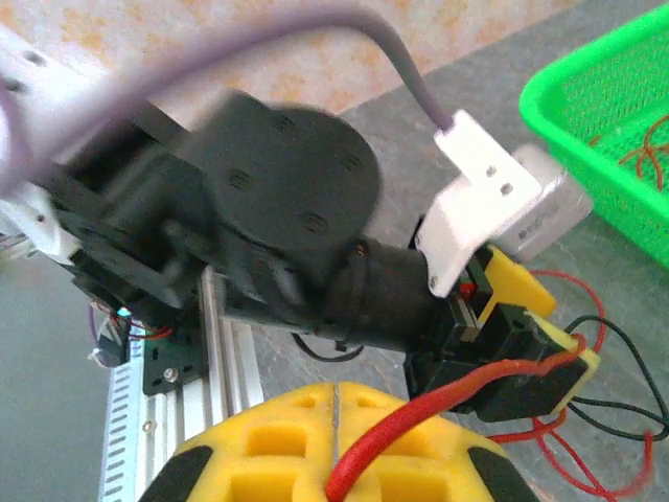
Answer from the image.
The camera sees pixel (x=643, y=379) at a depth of 28.9 cm.
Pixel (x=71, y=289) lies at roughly 56.7 cm from the camera.
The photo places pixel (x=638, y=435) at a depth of 26.9 cm.
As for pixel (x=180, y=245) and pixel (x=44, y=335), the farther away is pixel (x=44, y=335).
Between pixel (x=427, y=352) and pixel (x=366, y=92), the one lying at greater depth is pixel (x=366, y=92).
